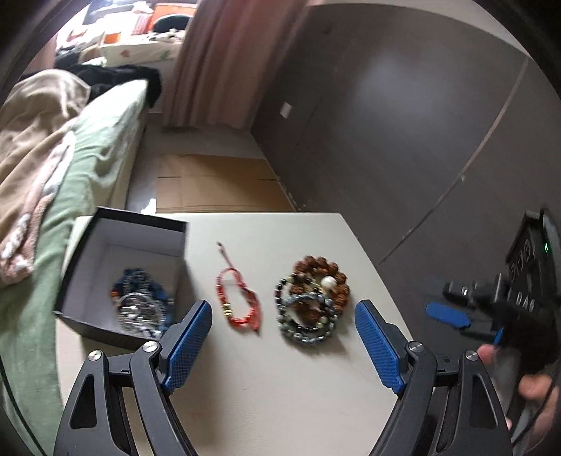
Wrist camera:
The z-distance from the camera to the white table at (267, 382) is 18 centimetres.
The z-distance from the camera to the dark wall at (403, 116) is 55 centimetres.
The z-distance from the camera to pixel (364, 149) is 72 centimetres.
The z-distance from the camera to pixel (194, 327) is 9 centimetres.
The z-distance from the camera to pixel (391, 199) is 65 centimetres.
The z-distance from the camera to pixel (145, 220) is 18 centimetres.
